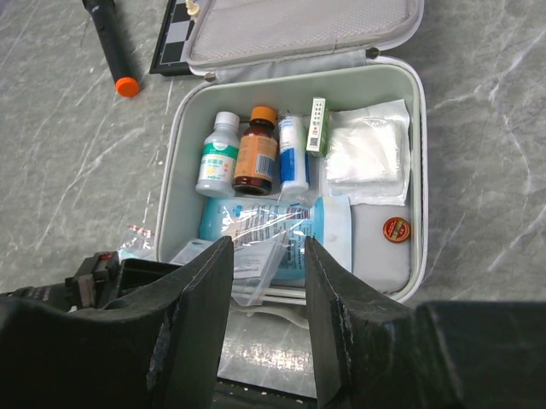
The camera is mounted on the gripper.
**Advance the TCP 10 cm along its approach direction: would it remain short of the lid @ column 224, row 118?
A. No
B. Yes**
B

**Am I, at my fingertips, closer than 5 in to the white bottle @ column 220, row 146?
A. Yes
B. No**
B

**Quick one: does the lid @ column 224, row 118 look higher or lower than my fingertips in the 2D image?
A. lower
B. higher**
B

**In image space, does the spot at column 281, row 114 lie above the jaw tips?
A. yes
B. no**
A

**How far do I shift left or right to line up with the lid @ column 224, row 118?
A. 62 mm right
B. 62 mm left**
B

